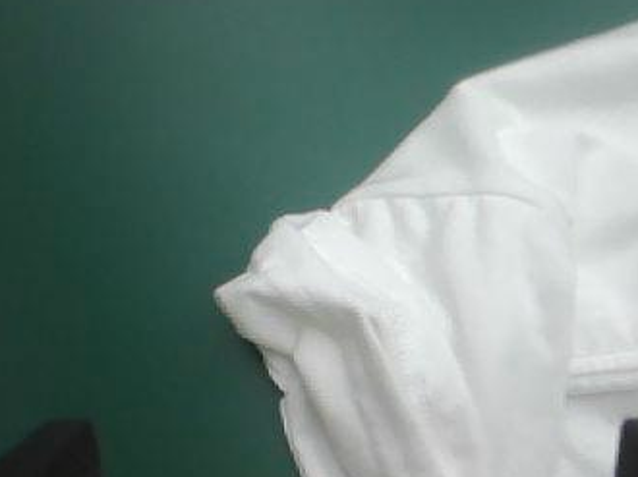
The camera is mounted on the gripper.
In this picture, how far from the camera is the spot at pixel <416, 35>?
1. 36.9 centimetres
2. 53.5 centimetres
Answer:
1.
In this picture, how far from the camera is the spot at pixel <617, 2>?
1. 36.2 centimetres
2. 71.3 centimetres
Answer:
1.
In this picture, how far from the camera is the spot at pixel <613, 250>?
1. 68.2 centimetres
2. 33.3 centimetres
Answer:
2.
In this picture, how far from the camera is the spot at pixel <426, 336>?
1. 30.0 centimetres
2. 19.5 centimetres
Answer:
1.
In this picture, how far from the camera is the spot at pixel <60, 66>?
1. 10.4 centimetres
2. 20.0 centimetres
3. 38.2 centimetres
Answer:
3.
